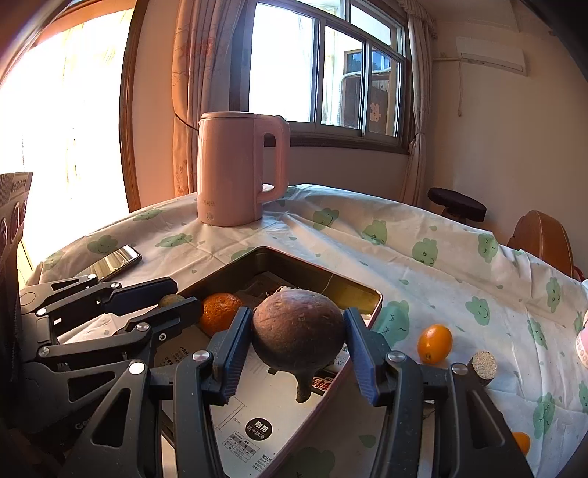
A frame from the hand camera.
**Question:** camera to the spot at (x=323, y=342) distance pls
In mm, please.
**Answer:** 95

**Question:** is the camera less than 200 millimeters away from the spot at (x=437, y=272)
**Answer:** No.

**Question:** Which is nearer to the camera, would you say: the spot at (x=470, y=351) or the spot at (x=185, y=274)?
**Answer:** spot at (x=470, y=351)

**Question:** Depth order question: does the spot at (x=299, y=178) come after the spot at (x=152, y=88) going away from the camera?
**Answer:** Yes.

